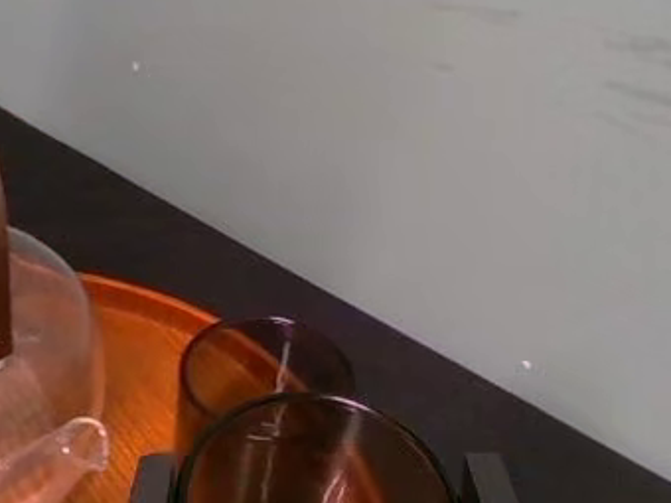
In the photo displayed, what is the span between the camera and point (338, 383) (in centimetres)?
29.8

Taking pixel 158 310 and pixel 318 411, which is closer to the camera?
pixel 318 411

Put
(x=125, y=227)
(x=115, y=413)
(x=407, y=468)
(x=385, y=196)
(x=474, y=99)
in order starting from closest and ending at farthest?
(x=407, y=468) → (x=115, y=413) → (x=474, y=99) → (x=385, y=196) → (x=125, y=227)

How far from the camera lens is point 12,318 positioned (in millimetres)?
253

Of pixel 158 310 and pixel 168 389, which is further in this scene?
pixel 158 310

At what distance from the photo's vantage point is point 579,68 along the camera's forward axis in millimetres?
343

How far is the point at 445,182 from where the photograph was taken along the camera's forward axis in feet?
1.31

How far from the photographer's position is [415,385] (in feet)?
1.31

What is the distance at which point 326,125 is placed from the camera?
43.2cm

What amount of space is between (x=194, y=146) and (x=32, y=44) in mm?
169

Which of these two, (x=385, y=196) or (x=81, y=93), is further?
(x=81, y=93)

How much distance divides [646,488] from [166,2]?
1.228ft

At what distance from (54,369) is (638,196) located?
0.25 m

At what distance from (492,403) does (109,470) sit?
192 millimetres

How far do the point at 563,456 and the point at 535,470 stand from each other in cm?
2.0

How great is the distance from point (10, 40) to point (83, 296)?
358 mm

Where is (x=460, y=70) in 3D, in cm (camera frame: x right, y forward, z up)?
(5.9, 37.5, 8.7)

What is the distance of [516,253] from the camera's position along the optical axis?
0.39m

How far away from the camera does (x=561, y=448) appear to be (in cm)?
37.8

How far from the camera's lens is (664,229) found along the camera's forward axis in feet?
1.14

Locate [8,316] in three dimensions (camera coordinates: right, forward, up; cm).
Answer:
(-9.8, 22.7, -1.9)

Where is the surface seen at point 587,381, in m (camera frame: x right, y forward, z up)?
(0.124, 0.393, -0.065)

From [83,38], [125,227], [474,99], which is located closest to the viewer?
[474,99]
